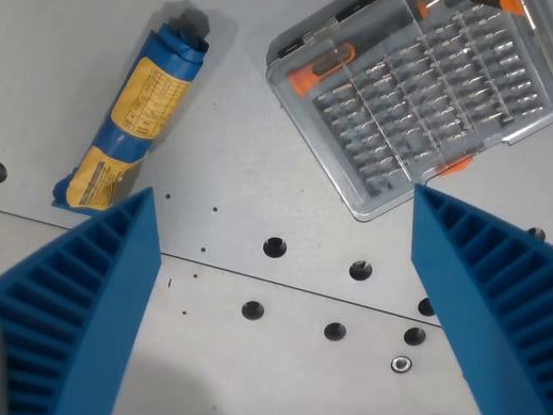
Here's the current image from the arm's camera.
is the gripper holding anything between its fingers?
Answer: no, nothing's gripped
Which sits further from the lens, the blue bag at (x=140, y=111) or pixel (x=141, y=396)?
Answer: pixel (x=141, y=396)
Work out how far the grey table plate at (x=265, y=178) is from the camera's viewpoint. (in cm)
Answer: 47cm
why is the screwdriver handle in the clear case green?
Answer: it isn't green, the handle in the case is orange.
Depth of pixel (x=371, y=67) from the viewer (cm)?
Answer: 42cm
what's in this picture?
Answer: a light grey tabletop with holes in it, holding a rolled blue and yellow package, a clear case of screwdriver bits and a small metal ring, with two blue gripper fingers at the sides.
